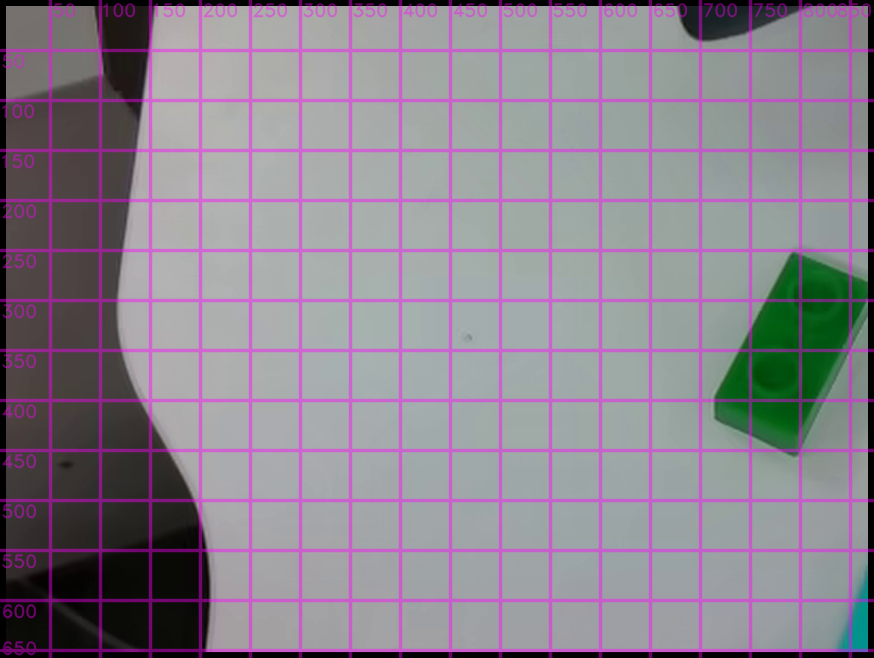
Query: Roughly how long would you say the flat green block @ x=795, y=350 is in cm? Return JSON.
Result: {"estimate_cm": 3.3}
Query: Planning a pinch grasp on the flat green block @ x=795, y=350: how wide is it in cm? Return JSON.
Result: {"estimate_cm": 1.6}
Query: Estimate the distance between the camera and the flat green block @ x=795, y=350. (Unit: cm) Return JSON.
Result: {"estimate_cm": 21.6}
